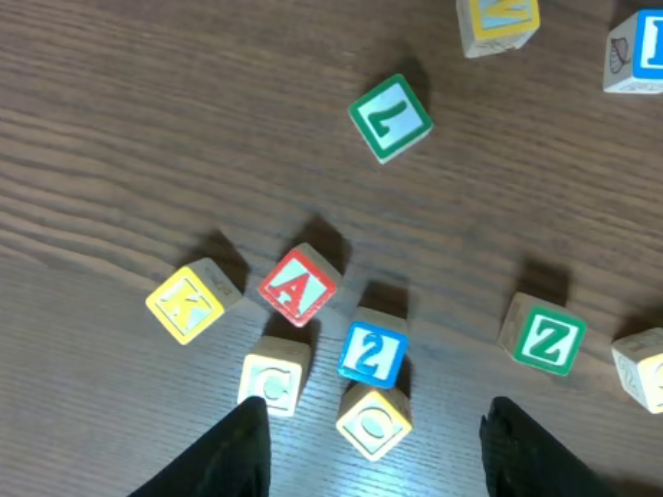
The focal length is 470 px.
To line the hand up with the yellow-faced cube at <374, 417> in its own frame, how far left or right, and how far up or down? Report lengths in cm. The gripper should go 0.1 cm right and 10.5 cm down.
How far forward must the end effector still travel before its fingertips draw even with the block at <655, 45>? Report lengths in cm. Approximately 16.0 cm.
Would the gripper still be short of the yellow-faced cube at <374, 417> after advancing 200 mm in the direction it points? no
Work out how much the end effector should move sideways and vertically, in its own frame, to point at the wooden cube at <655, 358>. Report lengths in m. Aligning the claw with the wooden cube at <655, 358> in the gripper frame takes 0.140 m right and 0.073 m down.
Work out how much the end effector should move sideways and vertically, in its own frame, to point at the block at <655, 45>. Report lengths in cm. Aligning the claw with the block at <655, 45> in the tool frame takes 12.8 cm right and 6.7 cm up.
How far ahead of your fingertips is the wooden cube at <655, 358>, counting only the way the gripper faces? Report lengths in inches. Around 4.5 in forward.
